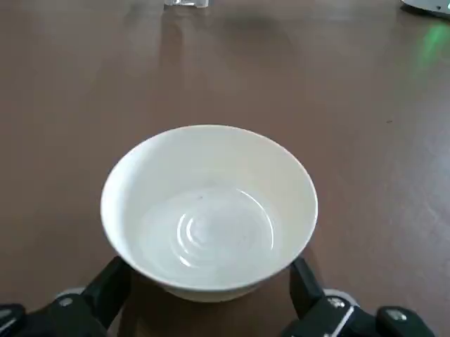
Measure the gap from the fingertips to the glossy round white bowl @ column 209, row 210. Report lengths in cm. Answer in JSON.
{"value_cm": 4.3}
